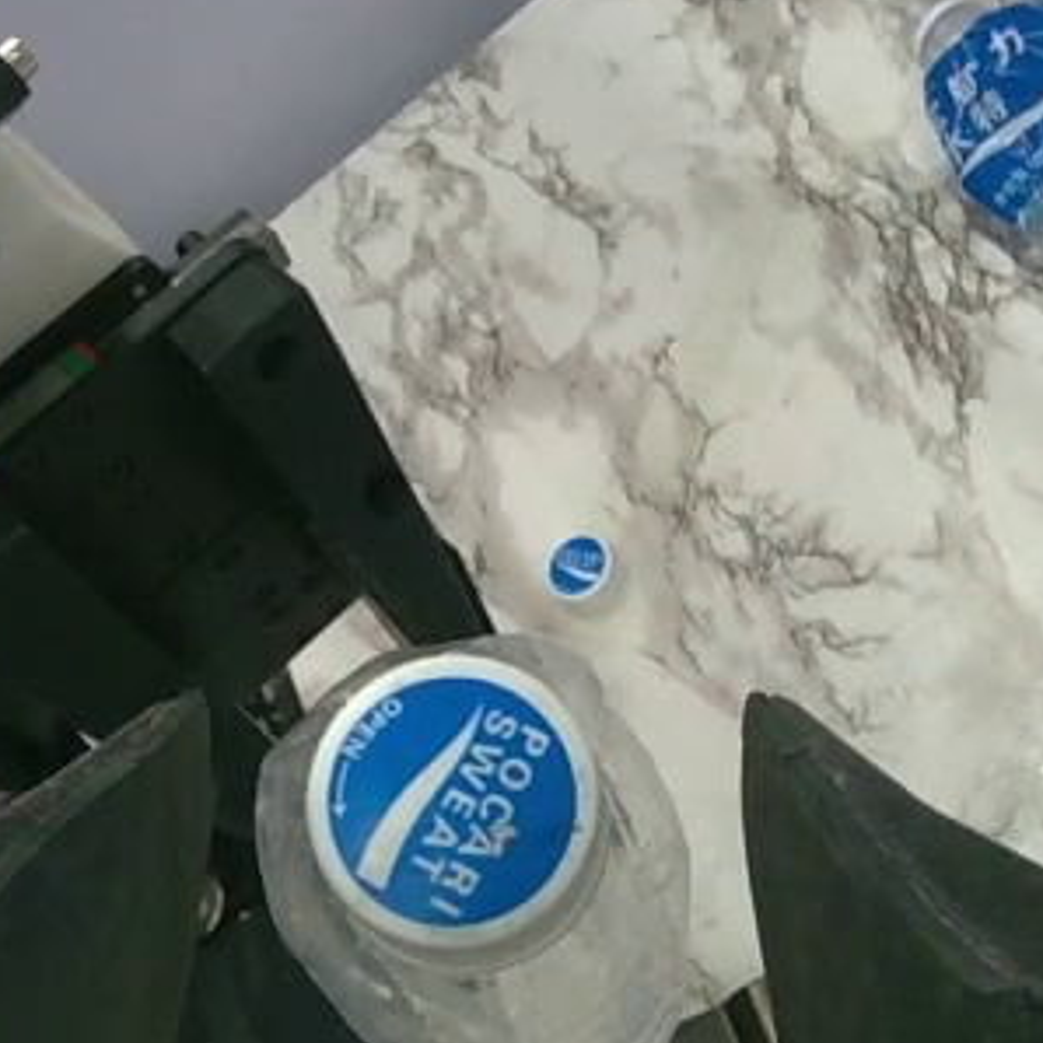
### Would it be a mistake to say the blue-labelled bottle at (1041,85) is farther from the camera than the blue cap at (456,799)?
No

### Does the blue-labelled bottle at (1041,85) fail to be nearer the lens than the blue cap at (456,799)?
Yes

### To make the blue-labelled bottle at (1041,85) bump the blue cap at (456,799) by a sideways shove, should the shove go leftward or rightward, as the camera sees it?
Leftward

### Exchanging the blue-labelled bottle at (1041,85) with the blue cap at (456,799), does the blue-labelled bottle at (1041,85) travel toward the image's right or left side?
Left

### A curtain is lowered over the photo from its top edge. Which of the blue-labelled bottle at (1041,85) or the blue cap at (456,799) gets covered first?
The blue-labelled bottle

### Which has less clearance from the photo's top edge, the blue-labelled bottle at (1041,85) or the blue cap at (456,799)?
The blue-labelled bottle

